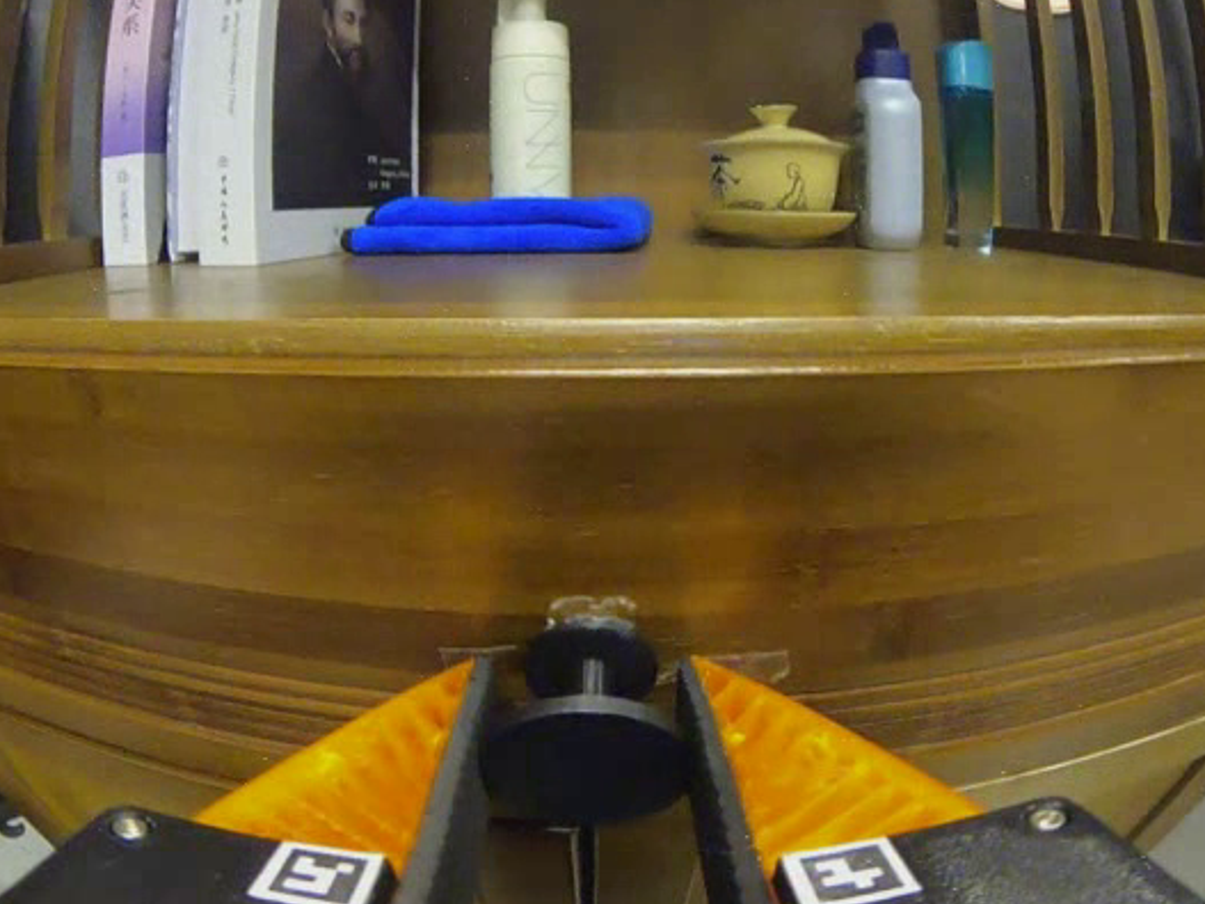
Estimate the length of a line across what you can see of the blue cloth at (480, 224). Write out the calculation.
Actual size ≈ 13.7 cm
Endpoints: (355, 227), (650, 222)
Size in pixels = √((650 − 355)² + (227 − 222)²) = 295 px
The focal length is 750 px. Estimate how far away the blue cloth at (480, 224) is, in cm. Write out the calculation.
Distance from the camera = focal length × actual size ÷ size in pixels = 750 × 13.7 ÷ 295 = 34.8 cm
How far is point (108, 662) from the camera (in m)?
0.150
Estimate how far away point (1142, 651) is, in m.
0.148
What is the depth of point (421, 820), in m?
0.080
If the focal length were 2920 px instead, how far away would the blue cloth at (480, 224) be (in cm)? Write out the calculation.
Distance from the camera = focal length × actual size ÷ size in pixels = 2920 × 13.7 ÷ 295 = 135.6 cm
